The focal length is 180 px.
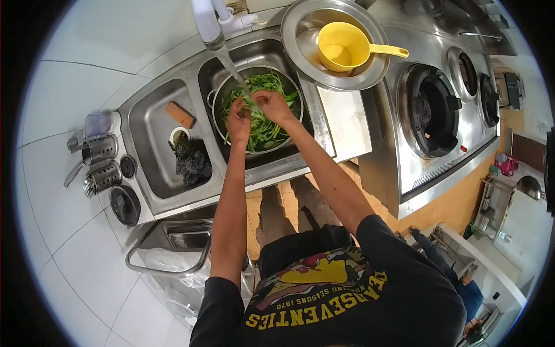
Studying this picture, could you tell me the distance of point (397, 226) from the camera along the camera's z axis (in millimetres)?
1493

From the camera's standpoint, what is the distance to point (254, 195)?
1416 millimetres

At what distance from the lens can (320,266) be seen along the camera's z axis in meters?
0.314

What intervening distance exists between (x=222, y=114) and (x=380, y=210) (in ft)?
4.760

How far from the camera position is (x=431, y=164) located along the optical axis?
0.581 m

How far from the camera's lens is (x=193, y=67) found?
0.451 meters

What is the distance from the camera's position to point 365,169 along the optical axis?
786 millimetres

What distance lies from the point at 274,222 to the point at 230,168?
0.376m

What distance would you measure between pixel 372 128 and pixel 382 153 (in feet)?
0.333

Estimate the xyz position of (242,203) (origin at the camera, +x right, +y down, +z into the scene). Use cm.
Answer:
(-9.8, 6.5, 37.0)

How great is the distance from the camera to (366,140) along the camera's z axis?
1.867ft

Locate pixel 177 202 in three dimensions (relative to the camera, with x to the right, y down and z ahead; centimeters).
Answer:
(-43.0, 11.4, 59.0)

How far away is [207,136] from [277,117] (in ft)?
0.920

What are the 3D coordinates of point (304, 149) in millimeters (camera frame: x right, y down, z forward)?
(35, -50, 374)

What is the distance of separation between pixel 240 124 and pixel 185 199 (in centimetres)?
38.7

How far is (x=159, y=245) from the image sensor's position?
823 mm

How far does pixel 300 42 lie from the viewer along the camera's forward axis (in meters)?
0.464

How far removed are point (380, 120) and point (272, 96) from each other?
15.12 inches
